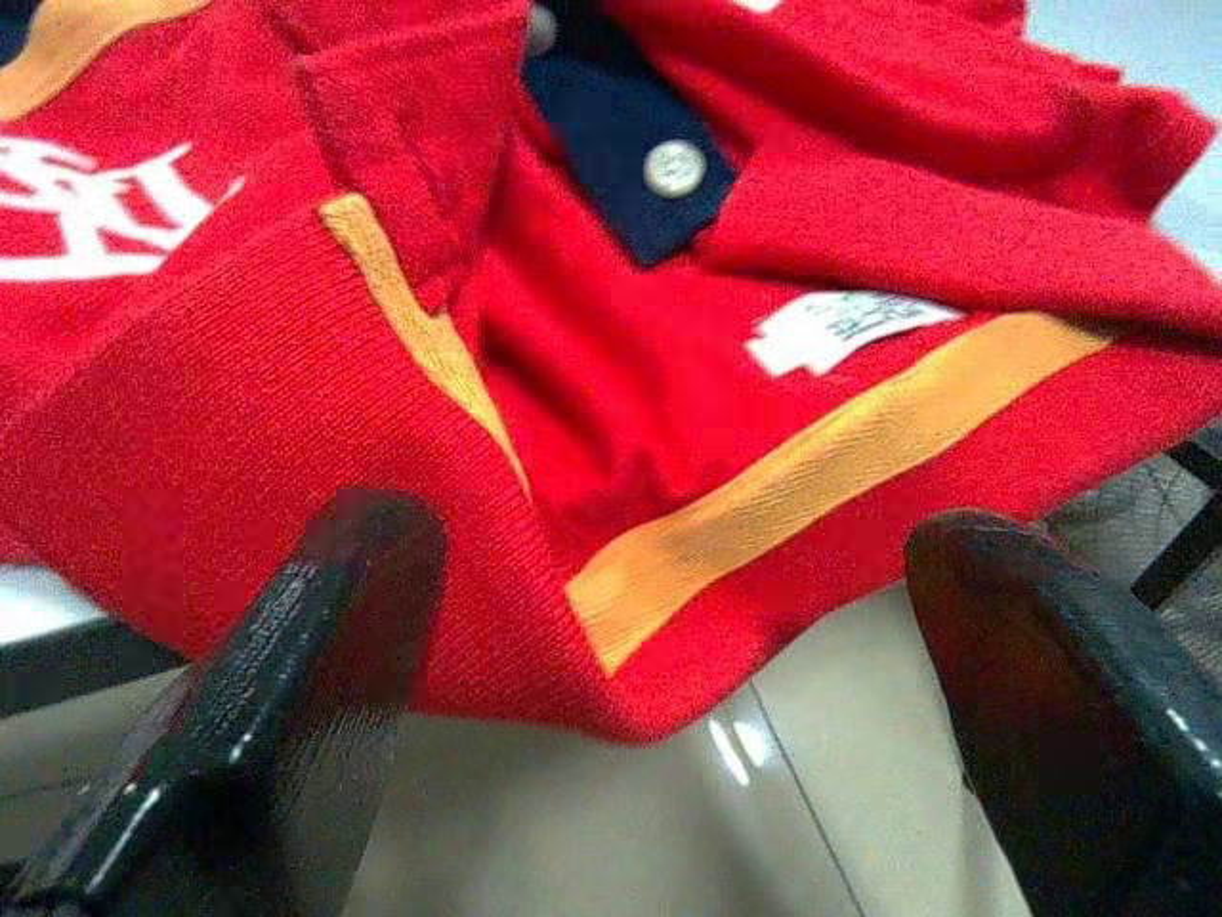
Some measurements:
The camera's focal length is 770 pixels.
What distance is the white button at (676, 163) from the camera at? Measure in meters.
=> 0.183 meters
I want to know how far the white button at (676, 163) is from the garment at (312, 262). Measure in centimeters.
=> 10.5 centimeters
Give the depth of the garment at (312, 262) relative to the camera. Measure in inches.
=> 4.2 inches
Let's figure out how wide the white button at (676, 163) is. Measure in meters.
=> 0.015 meters
